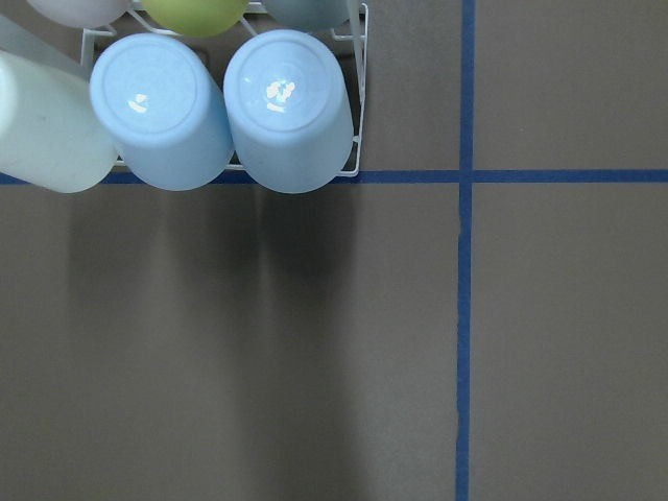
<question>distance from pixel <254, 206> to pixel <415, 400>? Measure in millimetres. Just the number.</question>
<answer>199</answer>
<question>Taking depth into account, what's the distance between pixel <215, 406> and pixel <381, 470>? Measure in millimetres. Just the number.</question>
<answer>141</answer>
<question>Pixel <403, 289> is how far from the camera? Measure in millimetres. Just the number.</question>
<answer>378</answer>
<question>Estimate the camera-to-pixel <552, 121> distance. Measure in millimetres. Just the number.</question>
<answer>370</answer>
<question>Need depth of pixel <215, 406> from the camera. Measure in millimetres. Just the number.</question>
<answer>388</answer>
